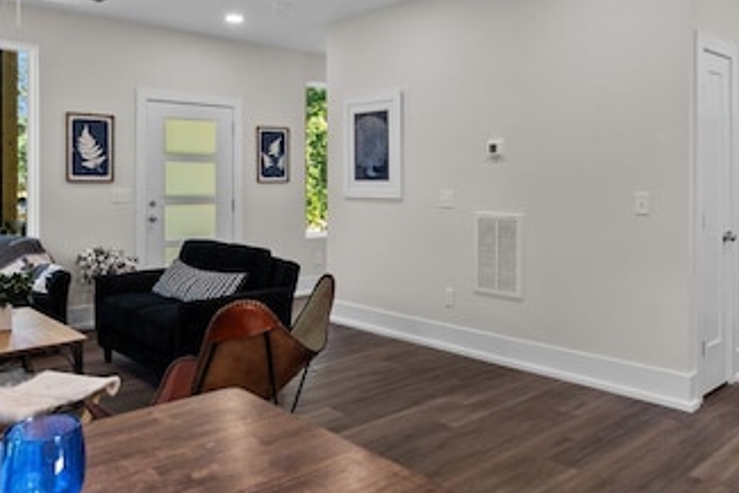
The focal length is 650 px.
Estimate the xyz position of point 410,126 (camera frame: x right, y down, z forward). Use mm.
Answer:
(338, -983, 5140)

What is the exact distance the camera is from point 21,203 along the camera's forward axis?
5.75m

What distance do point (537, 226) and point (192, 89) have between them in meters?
3.73

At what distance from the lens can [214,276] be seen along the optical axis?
14.3 ft

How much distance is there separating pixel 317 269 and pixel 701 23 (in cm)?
490

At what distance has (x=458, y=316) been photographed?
4.88 m

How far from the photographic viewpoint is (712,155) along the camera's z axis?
3.76 meters

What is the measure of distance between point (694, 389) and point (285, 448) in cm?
322

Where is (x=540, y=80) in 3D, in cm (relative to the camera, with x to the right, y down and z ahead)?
(114, -111, 418)

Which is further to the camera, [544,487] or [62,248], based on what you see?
[62,248]

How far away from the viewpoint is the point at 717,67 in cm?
374

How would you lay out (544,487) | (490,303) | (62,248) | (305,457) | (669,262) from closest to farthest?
(305,457) → (544,487) → (669,262) → (490,303) → (62,248)

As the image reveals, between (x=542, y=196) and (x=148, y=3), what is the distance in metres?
3.49

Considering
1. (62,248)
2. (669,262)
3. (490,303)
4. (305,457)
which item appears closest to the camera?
(305,457)

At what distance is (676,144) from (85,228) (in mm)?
4723

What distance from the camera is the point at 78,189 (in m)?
5.64

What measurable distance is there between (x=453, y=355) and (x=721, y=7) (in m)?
2.89

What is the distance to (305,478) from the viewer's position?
1009mm

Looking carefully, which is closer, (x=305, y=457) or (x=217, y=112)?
(x=305, y=457)

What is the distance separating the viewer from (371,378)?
4.24 meters

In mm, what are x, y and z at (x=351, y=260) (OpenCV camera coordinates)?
(-151, 104, 5782)

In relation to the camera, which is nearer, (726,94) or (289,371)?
(289,371)

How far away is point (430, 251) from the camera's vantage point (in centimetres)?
507
